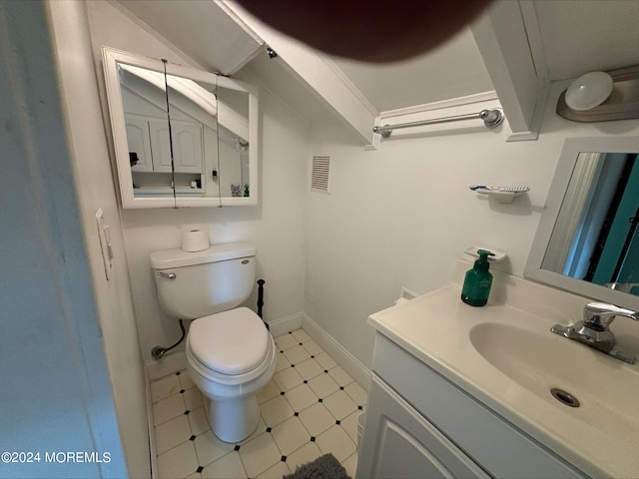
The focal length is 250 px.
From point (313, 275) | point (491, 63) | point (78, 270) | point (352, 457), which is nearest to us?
point (78, 270)

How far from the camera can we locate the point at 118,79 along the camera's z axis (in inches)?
39.1

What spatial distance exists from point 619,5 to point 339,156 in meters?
1.05

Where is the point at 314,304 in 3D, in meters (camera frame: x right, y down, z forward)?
(-0.04, 0.49, 1.86)

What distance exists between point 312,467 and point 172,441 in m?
0.66

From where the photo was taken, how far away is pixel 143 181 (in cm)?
114

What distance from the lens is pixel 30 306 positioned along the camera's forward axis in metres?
0.35

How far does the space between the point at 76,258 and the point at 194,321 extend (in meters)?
1.03

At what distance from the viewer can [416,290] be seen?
115cm

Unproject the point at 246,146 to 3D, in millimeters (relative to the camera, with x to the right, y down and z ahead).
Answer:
(-397, -505, 1353)

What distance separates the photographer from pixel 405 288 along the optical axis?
119 centimetres

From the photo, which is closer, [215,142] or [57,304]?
[57,304]

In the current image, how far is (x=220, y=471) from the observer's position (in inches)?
42.0

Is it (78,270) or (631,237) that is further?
(631,237)

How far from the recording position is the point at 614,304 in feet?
2.19

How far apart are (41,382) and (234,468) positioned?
1.05 meters

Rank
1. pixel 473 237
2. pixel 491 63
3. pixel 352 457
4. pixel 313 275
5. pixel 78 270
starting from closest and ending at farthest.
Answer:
pixel 78 270 → pixel 491 63 → pixel 473 237 → pixel 352 457 → pixel 313 275

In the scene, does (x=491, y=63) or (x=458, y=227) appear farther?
(x=458, y=227)

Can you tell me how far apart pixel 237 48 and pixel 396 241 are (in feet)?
3.55

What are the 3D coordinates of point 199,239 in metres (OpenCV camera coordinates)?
(-0.64, 0.00, 1.33)

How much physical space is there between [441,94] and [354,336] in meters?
1.29

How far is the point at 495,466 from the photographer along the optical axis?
1.69 ft

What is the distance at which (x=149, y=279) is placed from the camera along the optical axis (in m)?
1.34
